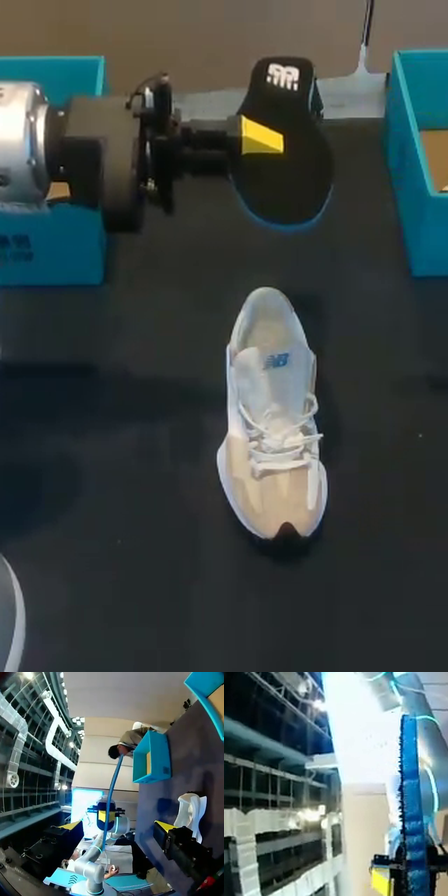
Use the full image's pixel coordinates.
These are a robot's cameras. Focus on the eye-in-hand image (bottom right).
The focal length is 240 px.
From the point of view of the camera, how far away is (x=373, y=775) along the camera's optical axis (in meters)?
2.071

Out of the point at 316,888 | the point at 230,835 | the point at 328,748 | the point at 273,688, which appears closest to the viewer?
the point at 230,835

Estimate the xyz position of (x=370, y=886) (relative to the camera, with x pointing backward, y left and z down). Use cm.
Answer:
(-244.9, -33.4, 111.6)

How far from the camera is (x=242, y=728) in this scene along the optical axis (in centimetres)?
501.9

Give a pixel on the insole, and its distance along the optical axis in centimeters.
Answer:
[415, 879], 6.9 centimeters

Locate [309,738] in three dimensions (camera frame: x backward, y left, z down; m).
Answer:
(-7.590, 0.908, -1.443)

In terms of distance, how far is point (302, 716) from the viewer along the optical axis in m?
7.186

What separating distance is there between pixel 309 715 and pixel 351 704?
592.0 centimetres

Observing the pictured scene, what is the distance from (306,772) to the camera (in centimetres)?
756.0

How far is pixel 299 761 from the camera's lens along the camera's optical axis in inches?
274.12

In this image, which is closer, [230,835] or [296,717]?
[230,835]

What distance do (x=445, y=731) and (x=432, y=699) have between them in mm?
330

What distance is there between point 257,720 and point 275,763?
1387 mm

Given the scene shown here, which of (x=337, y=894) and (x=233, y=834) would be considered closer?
(x=233, y=834)

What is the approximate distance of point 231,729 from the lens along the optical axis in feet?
16.203

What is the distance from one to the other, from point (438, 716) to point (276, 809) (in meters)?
4.968

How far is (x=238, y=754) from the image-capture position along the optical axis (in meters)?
5.722

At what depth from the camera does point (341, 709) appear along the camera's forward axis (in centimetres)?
181.2
